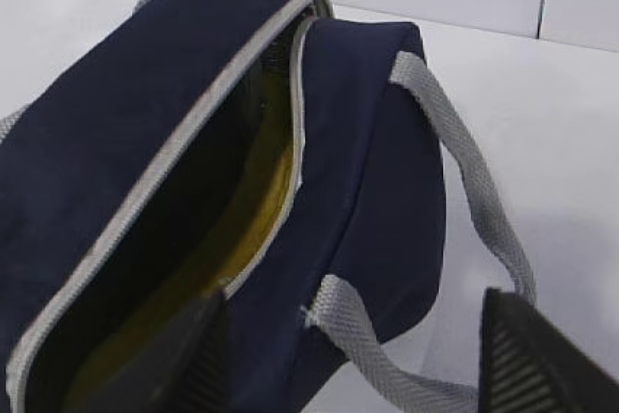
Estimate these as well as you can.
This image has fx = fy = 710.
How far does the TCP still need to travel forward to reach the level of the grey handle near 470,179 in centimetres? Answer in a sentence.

That'd be 18.5 centimetres.

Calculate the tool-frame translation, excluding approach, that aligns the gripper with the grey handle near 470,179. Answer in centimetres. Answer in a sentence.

It's 5.6 centimetres to the right and 5.2 centimetres down.

